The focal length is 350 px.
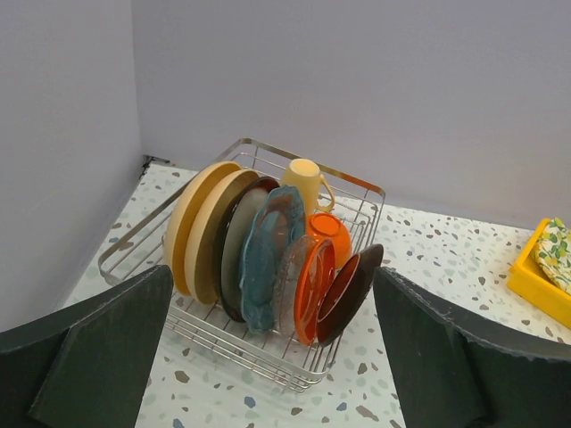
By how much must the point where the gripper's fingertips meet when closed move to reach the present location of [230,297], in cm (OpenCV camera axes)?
(-6.3, 7.0, 25.9)

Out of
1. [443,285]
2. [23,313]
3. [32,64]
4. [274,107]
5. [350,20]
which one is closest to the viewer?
[32,64]

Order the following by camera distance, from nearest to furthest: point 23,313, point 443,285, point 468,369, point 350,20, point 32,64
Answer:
1. point 468,369
2. point 32,64
3. point 23,313
4. point 350,20
5. point 443,285

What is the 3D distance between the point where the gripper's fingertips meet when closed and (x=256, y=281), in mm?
308

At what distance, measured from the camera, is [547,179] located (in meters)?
0.79

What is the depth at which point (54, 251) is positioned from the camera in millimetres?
498

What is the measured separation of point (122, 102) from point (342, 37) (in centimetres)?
41.7

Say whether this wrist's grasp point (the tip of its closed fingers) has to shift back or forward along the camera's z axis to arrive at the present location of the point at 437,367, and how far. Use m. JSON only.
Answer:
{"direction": "back", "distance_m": 0.061}

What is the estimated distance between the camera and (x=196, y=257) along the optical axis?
1.293 ft

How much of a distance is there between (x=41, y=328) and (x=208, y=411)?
398 mm

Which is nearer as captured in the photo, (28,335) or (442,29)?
(28,335)

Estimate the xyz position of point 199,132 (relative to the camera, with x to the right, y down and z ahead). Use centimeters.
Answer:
(-19.8, -18.2, 75.0)

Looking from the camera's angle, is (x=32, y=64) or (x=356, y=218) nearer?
(x=32, y=64)

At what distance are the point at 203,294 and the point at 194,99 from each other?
44.0 cm

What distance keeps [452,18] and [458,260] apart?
453 millimetres

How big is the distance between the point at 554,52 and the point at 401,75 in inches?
10.51

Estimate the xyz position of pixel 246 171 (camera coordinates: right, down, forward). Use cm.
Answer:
(-5.9, -6.0, 46.1)

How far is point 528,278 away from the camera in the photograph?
0.64 m

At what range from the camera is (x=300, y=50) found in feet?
2.07

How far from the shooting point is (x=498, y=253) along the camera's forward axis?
2.484 ft

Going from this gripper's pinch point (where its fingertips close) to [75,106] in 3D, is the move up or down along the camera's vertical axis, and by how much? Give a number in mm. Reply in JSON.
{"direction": "up", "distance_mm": 181}

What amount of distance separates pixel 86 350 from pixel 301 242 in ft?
1.23

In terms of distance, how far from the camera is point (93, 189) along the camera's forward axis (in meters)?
0.58

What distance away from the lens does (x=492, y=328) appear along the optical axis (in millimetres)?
83

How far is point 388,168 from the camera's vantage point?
78.6 centimetres

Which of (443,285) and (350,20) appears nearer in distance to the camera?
(350,20)

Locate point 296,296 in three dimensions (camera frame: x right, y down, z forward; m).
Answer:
(0.007, 0.096, 0.419)
